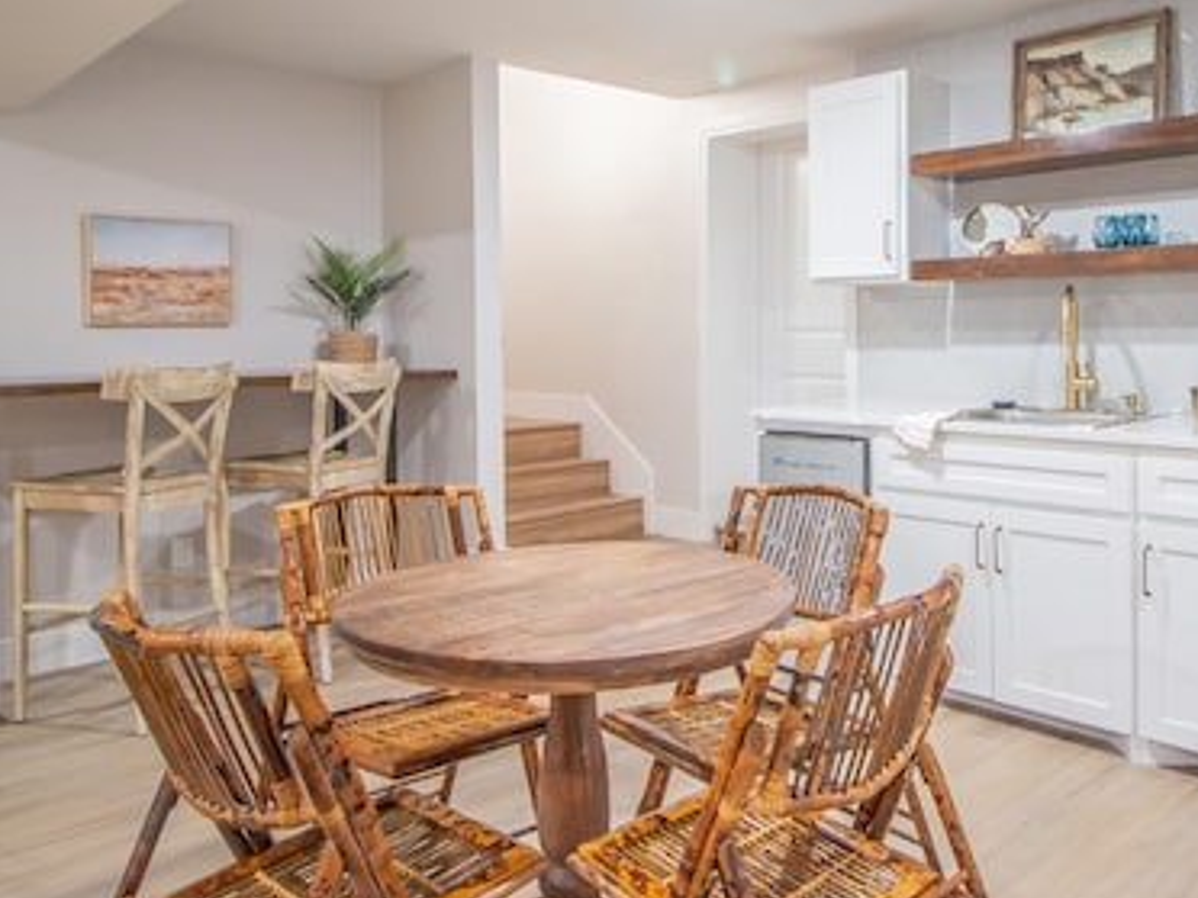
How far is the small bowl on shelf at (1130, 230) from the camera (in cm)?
345.9
